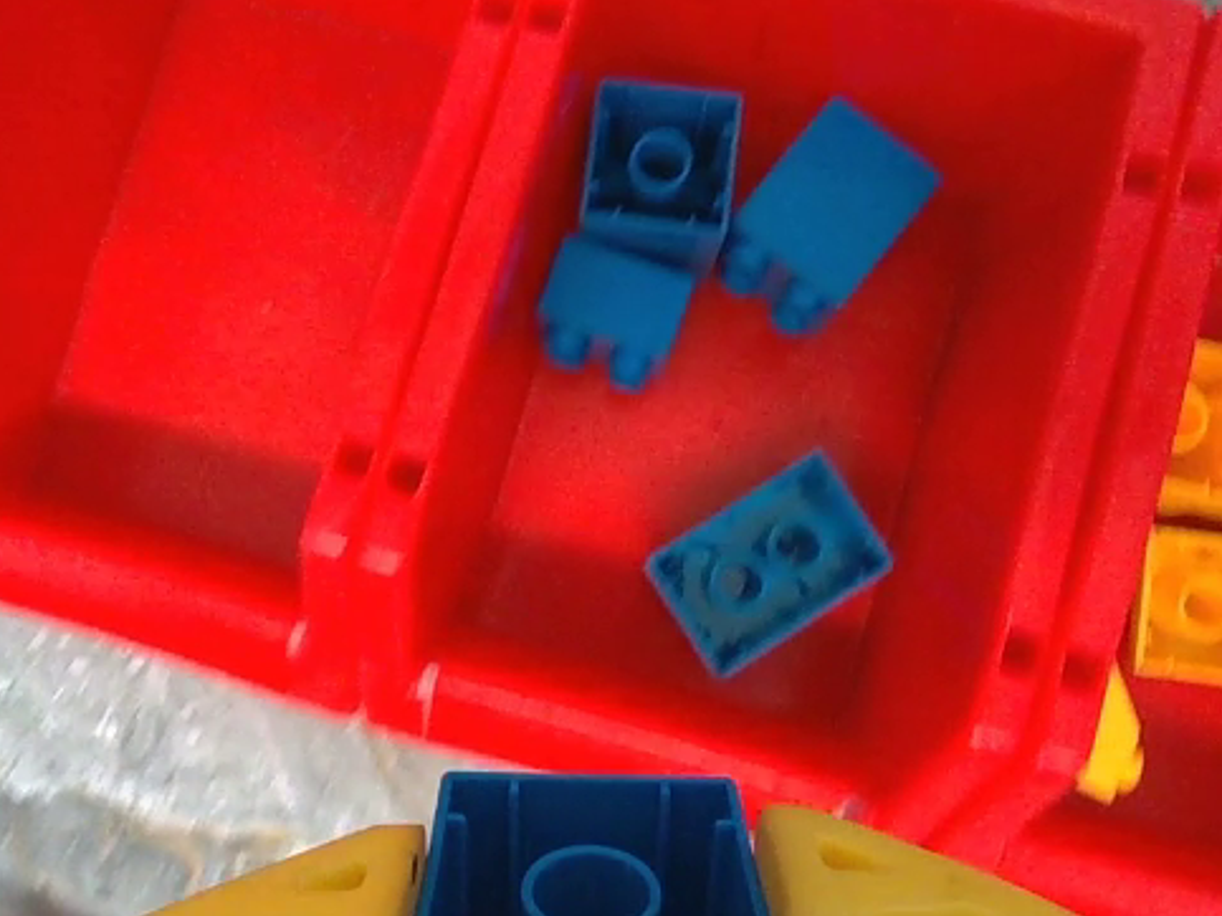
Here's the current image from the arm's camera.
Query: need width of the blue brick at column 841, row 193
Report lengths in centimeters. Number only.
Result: 3.1
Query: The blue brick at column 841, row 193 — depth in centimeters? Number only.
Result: 22.2
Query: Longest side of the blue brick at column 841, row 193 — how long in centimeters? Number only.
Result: 4.5
